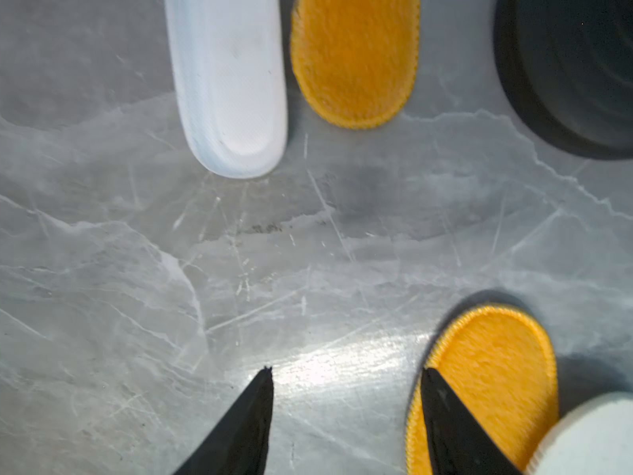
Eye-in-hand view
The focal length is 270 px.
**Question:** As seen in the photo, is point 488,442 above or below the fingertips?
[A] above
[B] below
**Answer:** [B] below

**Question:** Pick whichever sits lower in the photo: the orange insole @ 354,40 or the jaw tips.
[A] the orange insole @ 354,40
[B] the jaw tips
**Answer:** [B] the jaw tips

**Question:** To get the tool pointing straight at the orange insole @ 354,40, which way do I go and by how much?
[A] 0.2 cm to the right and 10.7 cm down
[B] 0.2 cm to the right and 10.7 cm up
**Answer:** [B] 0.2 cm to the right and 10.7 cm up

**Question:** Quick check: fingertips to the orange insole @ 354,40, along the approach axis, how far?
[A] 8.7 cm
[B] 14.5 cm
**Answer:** [A] 8.7 cm

